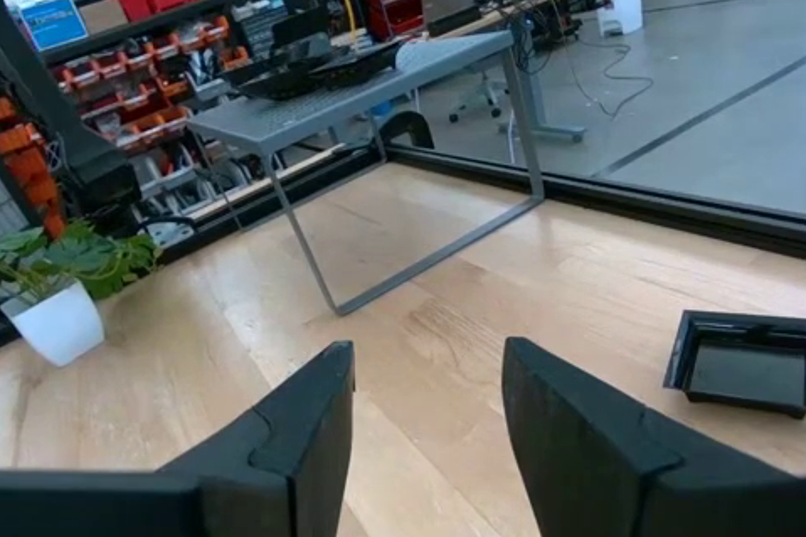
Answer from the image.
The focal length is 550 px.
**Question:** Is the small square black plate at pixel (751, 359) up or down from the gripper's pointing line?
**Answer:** down

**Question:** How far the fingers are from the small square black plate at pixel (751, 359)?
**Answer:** 23.9 centimetres

